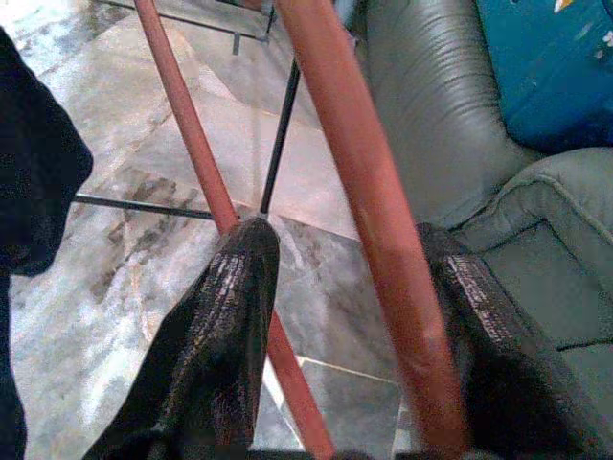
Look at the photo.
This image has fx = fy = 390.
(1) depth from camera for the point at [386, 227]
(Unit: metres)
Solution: 0.065m
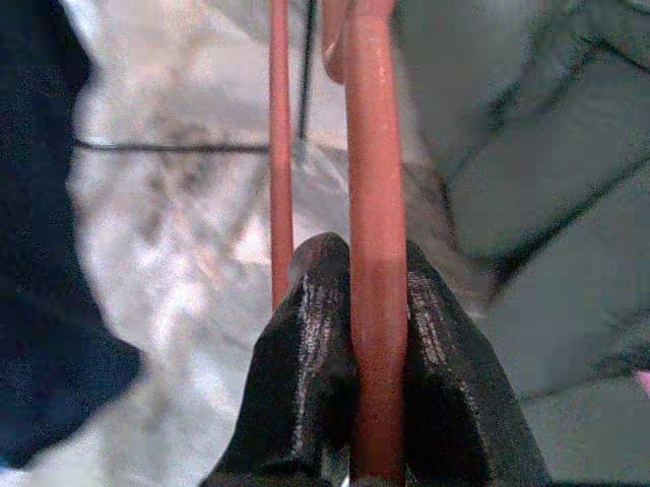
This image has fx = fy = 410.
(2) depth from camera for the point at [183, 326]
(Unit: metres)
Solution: 0.689m
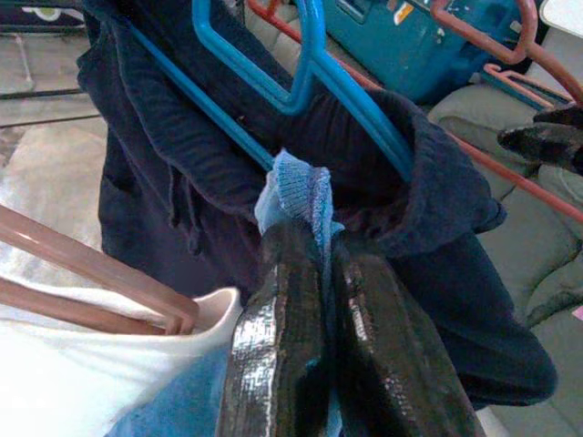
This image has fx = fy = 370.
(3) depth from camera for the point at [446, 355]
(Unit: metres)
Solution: 0.062m
